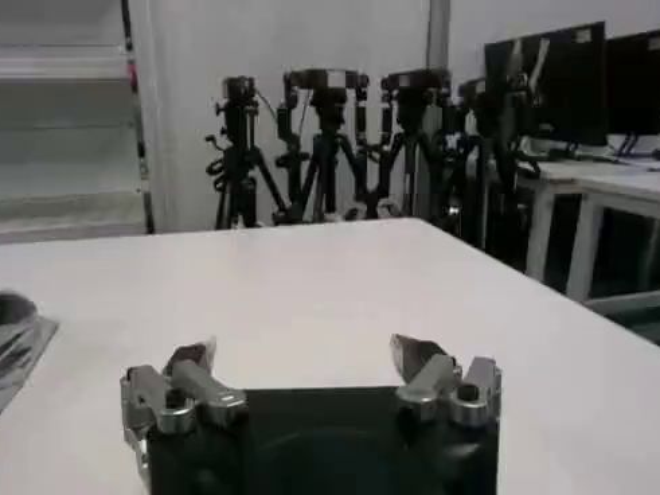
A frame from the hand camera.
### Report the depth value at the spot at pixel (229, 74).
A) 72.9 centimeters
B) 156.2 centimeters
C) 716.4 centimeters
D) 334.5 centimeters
B)

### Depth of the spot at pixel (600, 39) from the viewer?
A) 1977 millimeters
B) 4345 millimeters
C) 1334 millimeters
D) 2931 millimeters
C)

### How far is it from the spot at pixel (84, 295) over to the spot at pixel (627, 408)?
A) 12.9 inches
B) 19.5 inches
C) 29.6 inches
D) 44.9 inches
B)

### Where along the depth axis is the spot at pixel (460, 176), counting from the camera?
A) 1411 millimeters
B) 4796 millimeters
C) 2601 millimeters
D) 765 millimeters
A)

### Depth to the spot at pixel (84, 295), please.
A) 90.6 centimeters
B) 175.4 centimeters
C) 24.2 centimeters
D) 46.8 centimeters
D)

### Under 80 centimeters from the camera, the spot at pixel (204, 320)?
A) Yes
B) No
A)

